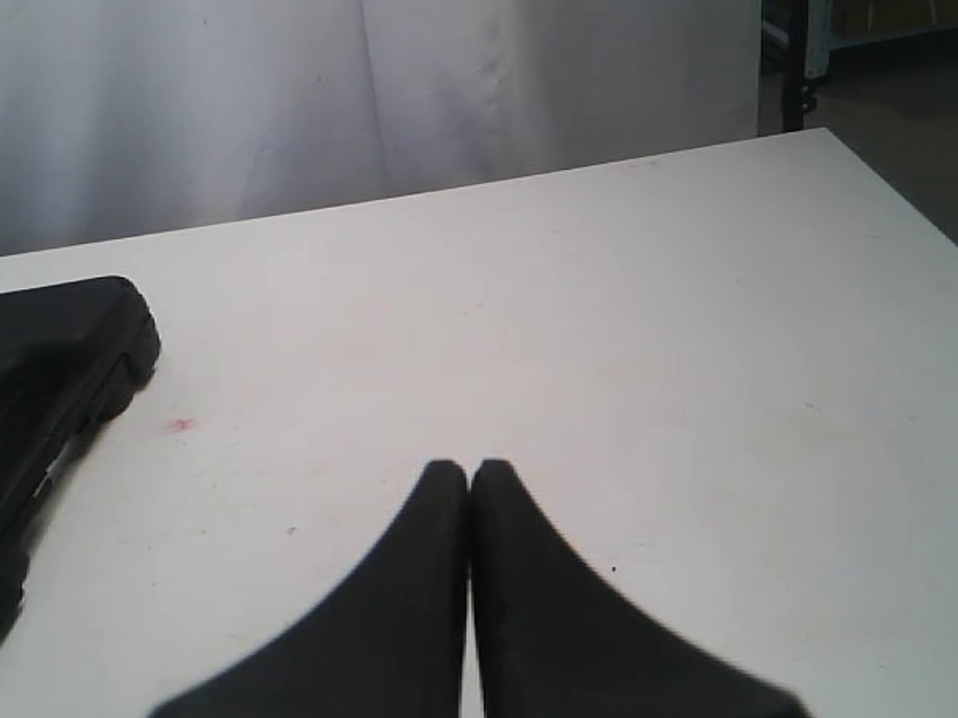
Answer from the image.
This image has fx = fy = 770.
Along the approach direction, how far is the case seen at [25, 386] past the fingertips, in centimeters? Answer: 31.0
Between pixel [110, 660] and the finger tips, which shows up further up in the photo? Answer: the finger tips
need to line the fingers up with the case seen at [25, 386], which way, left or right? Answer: left
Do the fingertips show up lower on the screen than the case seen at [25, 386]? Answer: yes
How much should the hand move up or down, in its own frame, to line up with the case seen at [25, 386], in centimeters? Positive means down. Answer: 10.4
